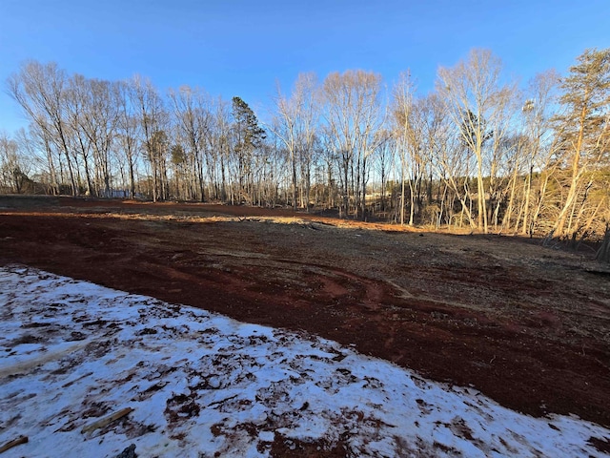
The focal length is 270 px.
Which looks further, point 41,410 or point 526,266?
point 526,266

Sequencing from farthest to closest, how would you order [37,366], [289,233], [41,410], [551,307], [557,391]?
[289,233]
[551,307]
[557,391]
[37,366]
[41,410]

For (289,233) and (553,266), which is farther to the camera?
(289,233)

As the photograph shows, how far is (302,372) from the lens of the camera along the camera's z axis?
130 inches

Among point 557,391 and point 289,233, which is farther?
point 289,233

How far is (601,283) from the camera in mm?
8570

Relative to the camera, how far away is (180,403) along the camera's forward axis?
2.58 meters

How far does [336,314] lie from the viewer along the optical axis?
5473 mm

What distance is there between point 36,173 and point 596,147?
7705 centimetres

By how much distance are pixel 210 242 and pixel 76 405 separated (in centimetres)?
893

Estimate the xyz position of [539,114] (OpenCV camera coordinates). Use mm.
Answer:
(21273, -10313, 24375)

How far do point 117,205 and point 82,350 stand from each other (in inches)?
1021

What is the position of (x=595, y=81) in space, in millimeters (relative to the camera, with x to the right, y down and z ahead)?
(20080, -10188, 18625)

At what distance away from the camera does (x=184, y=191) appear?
57281mm

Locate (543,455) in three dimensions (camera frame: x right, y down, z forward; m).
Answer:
(2.16, 2.05, 2.44)

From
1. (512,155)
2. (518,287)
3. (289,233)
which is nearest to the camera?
(518,287)

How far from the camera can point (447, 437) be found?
249 cm

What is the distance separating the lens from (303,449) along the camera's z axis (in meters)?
2.15

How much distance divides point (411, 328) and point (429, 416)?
2.35 m

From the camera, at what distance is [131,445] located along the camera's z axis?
6.61 feet

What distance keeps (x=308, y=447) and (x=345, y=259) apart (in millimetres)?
8346

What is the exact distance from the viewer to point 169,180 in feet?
181

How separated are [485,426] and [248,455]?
238cm
